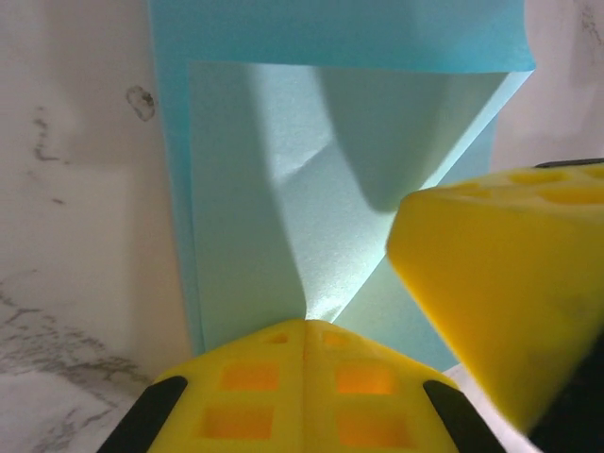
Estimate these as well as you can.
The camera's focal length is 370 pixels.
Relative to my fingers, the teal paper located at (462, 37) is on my right.
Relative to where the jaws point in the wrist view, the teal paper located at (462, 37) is 6.8 centimeters up.
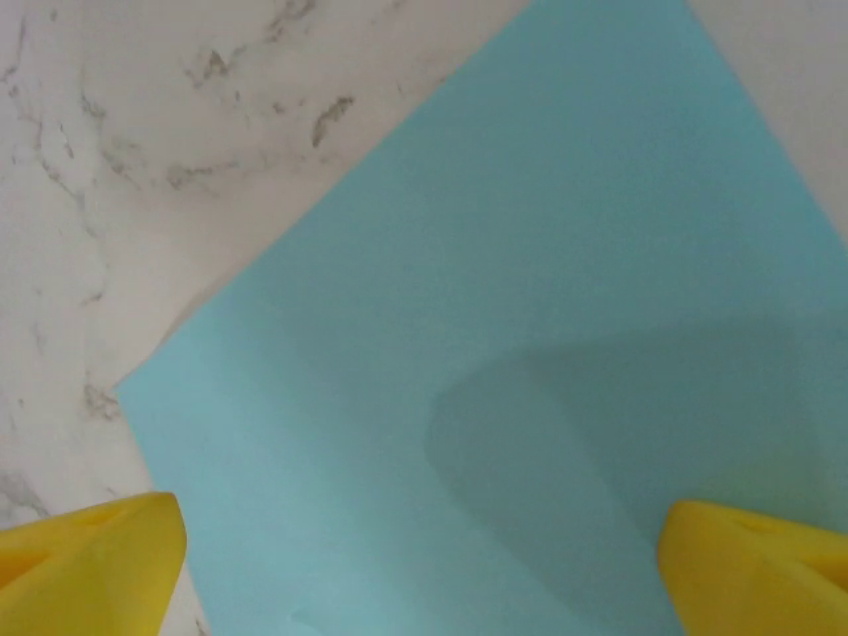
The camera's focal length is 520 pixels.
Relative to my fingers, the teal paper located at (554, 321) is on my right.
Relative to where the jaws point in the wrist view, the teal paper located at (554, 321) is 3.1 centimeters up.
